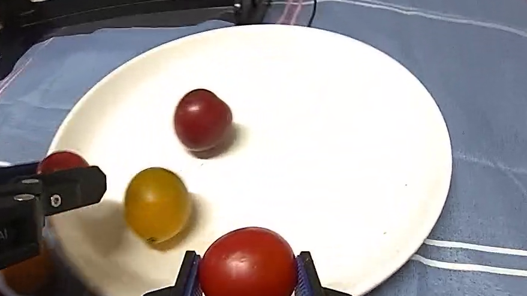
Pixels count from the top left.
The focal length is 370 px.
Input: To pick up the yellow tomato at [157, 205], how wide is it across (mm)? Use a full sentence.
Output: From the image, the width of the yellow tomato at [157, 205] is estimated at 35mm.
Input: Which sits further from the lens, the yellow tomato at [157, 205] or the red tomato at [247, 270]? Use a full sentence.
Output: Of the red tomato at [247, 270] and the yellow tomato at [157, 205], the one with the larger depth is the yellow tomato.
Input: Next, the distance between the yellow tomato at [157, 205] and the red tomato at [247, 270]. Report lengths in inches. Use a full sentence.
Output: The yellow tomato at [157, 205] and the red tomato at [247, 270] are 3.5in apart.
